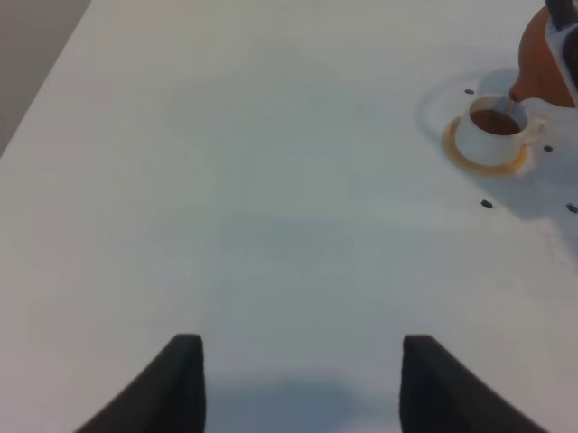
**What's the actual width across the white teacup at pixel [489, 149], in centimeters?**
5.2 cm

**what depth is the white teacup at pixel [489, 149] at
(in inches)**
17.0 in

